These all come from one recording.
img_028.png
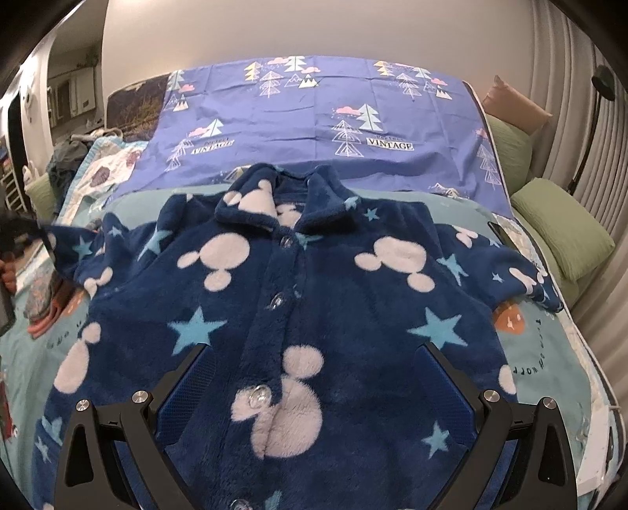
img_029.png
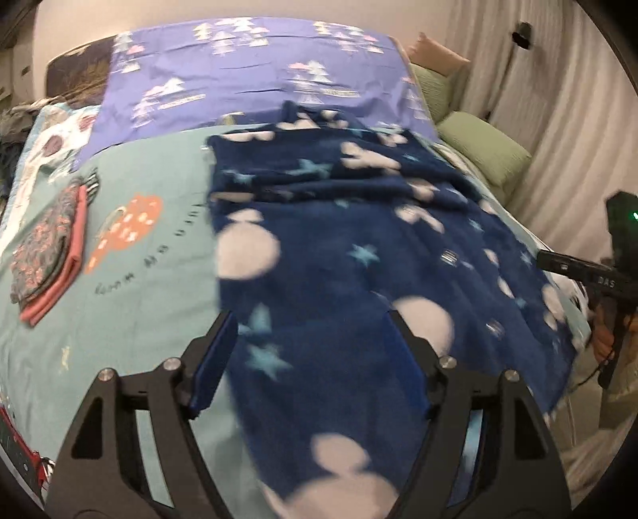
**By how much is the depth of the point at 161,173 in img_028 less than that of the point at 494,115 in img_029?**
37.1 cm

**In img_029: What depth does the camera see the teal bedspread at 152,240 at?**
22.8 cm

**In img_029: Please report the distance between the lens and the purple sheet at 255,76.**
73.6 cm

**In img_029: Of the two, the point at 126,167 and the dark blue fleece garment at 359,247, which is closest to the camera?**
the dark blue fleece garment at 359,247

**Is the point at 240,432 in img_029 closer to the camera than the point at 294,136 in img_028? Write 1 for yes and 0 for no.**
1

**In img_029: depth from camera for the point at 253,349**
14.2 cm

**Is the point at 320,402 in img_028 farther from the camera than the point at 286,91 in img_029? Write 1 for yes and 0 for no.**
0

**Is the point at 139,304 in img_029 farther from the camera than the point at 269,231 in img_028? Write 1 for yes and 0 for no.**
0

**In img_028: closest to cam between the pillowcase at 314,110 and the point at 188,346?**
the point at 188,346

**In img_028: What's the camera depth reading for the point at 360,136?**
70.7 cm

